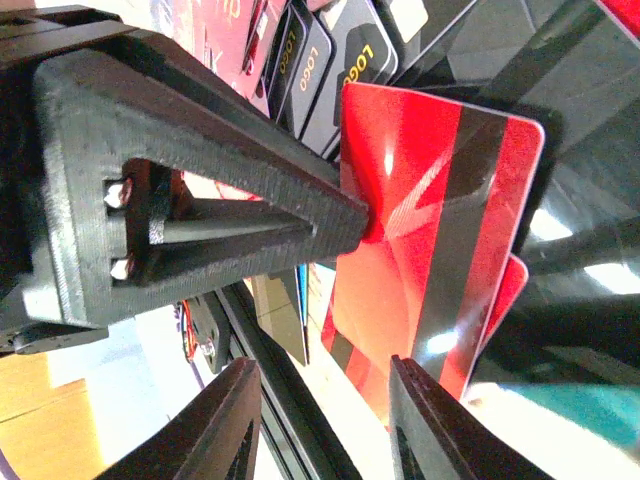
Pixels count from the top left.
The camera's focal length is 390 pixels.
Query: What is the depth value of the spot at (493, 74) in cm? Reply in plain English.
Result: Roughly 7.7cm.
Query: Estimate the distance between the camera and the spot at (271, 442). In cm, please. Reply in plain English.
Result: The spot at (271, 442) sits about 26.3cm away.
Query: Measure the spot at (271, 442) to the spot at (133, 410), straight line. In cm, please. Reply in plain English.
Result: Best guess: 325.6cm.
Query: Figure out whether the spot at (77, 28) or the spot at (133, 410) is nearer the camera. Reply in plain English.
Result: The spot at (77, 28) is closer to the camera.
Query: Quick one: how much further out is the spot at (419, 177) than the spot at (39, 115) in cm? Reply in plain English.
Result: Close to 2.1cm.
